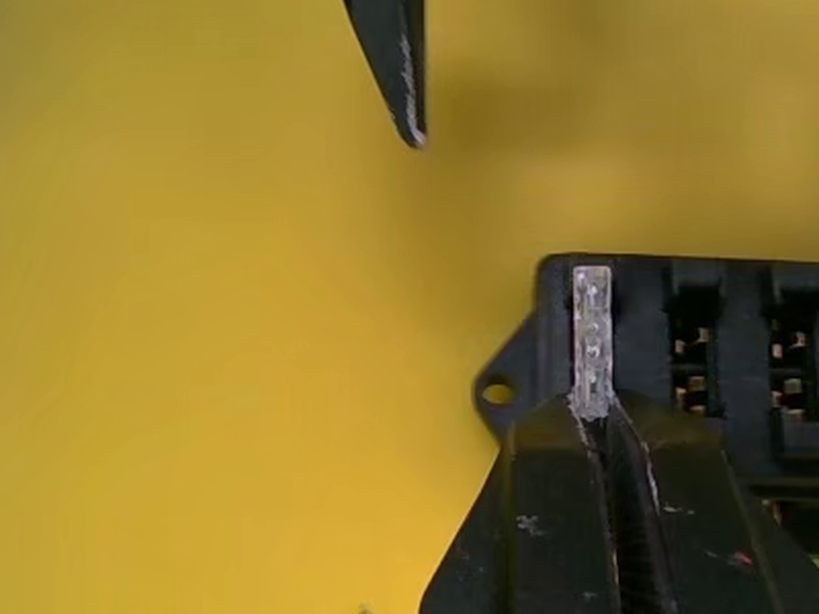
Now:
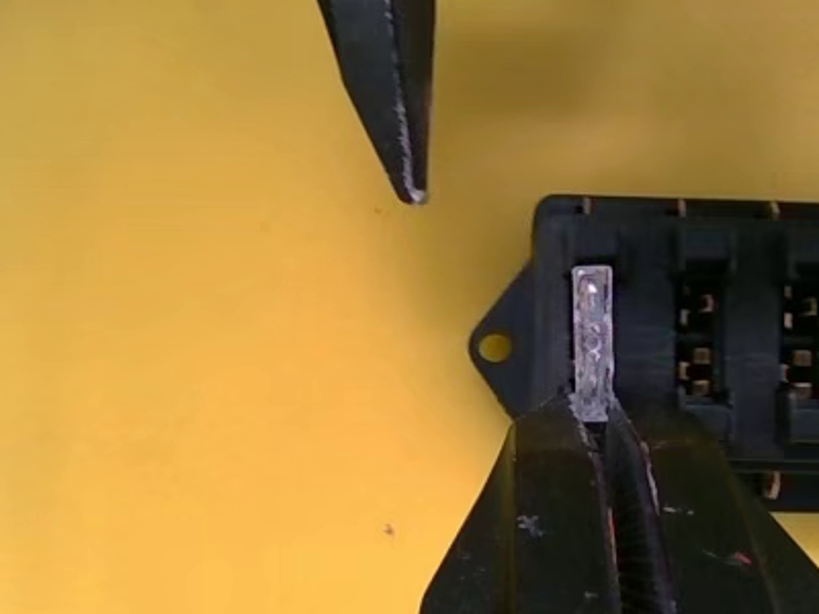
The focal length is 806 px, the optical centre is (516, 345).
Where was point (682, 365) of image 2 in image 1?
[679, 391]
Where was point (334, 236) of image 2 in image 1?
[347, 294]
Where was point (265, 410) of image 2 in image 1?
[272, 456]
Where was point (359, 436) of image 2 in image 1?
[363, 482]
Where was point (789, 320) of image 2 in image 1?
[778, 350]
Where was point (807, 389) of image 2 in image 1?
[799, 414]
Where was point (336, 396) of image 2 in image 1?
[343, 443]
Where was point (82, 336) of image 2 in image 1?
[99, 386]
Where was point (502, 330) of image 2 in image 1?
[505, 378]
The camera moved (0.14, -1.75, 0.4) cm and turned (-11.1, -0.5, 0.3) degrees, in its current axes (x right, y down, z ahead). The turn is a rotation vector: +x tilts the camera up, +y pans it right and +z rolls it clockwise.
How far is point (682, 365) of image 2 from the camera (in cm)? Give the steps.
Match in image 1: (679, 391)
Lens distortion: small
Without the rotation = (679, 391) rotated by (11.1, 0.5, -0.3) degrees = (688, 233)
Disparity in y = 233 - 365 = -132 px
Pixels from centre = 233 - 345 = -112 px
Depth = (focal length * move down - pixels from centre * move ahead) / disparity = (806 * (-1.75) - (-112) * 0.4) / (-132) = (-1410.5 - (-44.8)) / (-132) = -1365.7 / (-132) = 10.3 cm
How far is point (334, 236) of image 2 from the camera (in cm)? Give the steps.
Match in image 1: (347, 294)
Lens distortion: small
Without the rotation = (347, 294) rotated by (11.1, 0.5, -0.3) degrees = (348, 134)
Disparity in y = 134 - 236 = -102 px
Pixels from centre = 134 - 345 = -211 px
Depth = (focal length * move down - pixels from centre * move ahead) / disparity = (806 * (-1.75) - (-211) * 0.4) / (-102) = (-1410.5 - (-84.4)) / (-102) = -1326.1 / (-102) = 13.0 cm
